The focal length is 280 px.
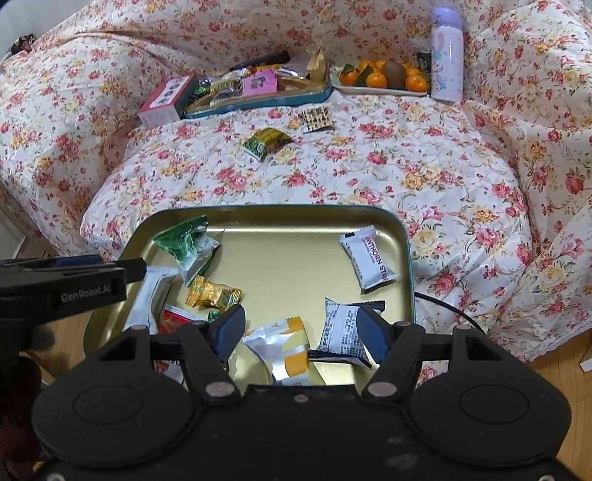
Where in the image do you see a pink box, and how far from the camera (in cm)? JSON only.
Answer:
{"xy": [167, 102], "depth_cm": 46.9}

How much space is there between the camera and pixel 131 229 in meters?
0.334

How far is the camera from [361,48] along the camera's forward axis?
492mm

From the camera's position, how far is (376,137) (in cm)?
37.8

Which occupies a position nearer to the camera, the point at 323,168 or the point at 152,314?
the point at 152,314

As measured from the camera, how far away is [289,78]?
469 mm

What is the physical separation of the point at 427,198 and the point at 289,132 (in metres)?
0.240

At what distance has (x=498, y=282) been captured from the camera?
23.7 centimetres

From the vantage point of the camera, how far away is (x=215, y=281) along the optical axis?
0.276 metres

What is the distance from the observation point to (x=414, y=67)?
0.494 m

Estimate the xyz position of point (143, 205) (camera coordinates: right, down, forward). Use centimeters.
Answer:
(-23.5, -5.6, 35.4)

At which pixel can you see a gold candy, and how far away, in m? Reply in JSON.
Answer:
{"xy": [213, 294], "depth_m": 0.251}

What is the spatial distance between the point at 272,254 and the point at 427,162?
0.237 meters

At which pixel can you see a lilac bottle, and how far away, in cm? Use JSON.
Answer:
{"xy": [447, 56], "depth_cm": 36.3}

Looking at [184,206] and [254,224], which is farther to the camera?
[184,206]

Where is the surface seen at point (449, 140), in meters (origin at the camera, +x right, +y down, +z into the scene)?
(0.217, -0.153, 0.349)

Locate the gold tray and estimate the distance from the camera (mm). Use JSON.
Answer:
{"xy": [281, 218], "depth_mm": 293}

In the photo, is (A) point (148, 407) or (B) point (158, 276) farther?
(B) point (158, 276)

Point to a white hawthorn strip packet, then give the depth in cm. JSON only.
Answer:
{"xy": [370, 259], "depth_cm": 24.7}

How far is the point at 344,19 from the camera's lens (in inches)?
16.76

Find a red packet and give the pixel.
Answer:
[174, 322]

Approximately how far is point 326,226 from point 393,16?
0.478 metres

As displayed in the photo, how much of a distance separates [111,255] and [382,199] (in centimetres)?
40.6
